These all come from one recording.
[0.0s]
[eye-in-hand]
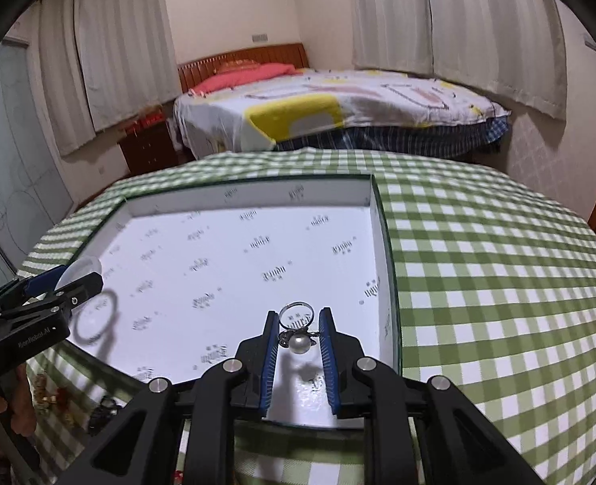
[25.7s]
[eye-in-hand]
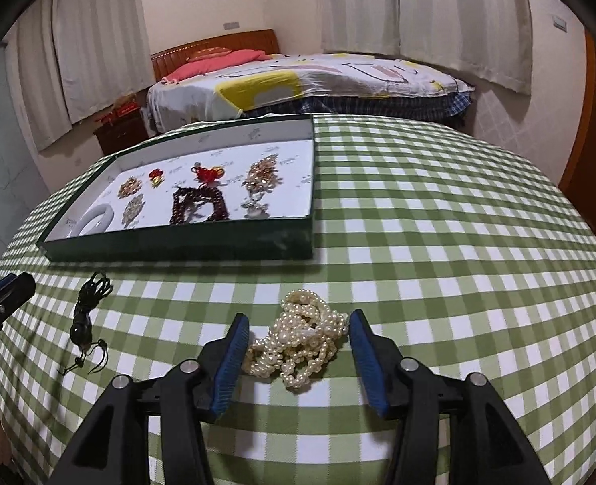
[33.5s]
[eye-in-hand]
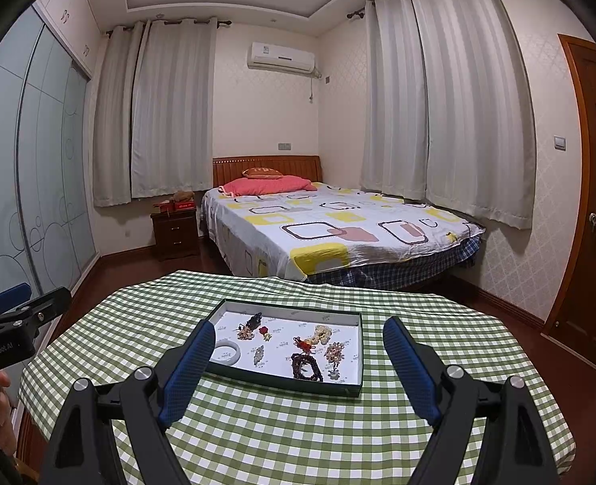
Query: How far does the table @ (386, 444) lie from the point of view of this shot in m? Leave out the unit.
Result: 0.241
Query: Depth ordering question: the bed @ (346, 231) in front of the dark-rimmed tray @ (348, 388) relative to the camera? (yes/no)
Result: No.
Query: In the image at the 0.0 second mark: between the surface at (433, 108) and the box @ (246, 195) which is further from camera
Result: surface at (433, 108)
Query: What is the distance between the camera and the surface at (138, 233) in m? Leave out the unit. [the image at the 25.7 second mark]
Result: 0.146
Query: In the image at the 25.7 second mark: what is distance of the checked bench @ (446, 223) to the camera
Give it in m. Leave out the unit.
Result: 0.175
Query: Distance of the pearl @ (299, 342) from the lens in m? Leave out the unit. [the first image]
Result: 0.109
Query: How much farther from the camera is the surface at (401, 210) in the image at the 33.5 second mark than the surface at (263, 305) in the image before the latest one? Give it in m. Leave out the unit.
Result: 1.435
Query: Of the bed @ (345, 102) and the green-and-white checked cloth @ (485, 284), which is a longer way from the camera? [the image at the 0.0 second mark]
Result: bed
